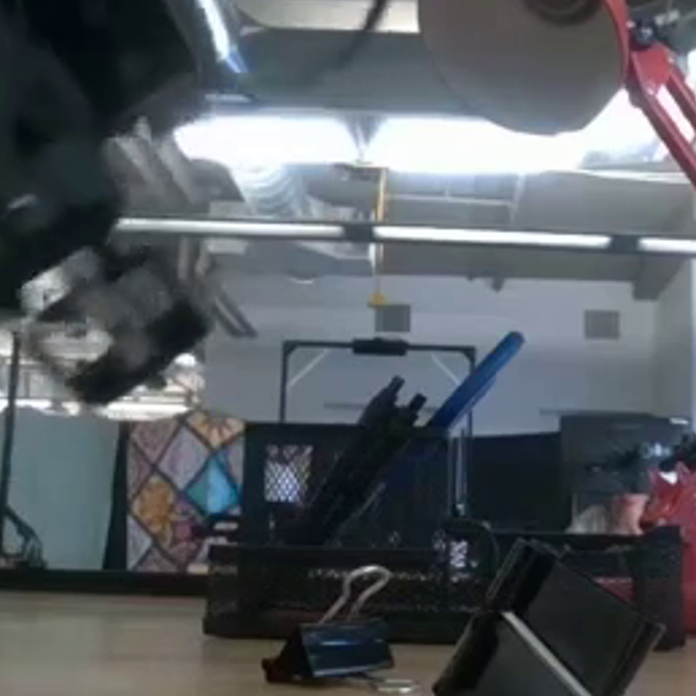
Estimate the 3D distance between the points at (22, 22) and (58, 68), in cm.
1.5
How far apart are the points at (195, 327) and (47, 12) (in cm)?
10.4
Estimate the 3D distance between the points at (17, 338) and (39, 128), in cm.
6.6
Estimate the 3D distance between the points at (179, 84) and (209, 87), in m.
0.02
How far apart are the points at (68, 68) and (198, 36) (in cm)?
4.1
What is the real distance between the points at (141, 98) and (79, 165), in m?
0.05
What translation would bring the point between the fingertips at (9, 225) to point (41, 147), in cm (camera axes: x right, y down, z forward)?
-1.6, -3.6, 4.9
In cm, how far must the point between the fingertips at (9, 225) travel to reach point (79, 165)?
6.3
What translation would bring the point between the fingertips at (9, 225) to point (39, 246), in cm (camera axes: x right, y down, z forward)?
-2.4, -1.2, 6.4
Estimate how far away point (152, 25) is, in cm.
26.9
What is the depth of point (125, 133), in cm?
30.0
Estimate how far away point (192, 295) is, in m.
0.30
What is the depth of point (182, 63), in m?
0.28
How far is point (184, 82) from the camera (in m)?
0.28
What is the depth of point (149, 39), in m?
0.27
